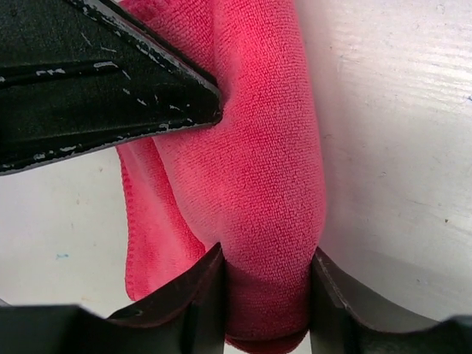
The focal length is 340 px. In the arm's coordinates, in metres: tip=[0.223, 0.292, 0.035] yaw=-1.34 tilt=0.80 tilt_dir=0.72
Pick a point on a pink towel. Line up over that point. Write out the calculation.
Pink towel: pixel (238, 184)
Going straight down, the gripper lands at: (267, 251)
Offset right in the picture ~ 0.003 m
Offset up in the picture ~ 0.033 m
Picture right, in the arm's axes = (cos(yaw), sin(yaw)) = (cos(-1.34), sin(-1.34)) = (0.229, -0.973)
Picture up, in the arm's axes = (-sin(yaw), cos(yaw)) = (0.973, 0.229)
Move = offset right * picture right + offset up * picture up = 0.003 * (0.229, -0.973) + 0.033 * (0.973, 0.229) = (0.033, 0.005) m
Target = tip + move = (0.223, 0.292) + (0.033, 0.005) = (0.256, 0.297) m
Distance to move = sqrt(0.033**2 + 0.005**2) = 0.033 m
Lined up before the move (within 0.02 m)? 0.033 >= 0.02, so no
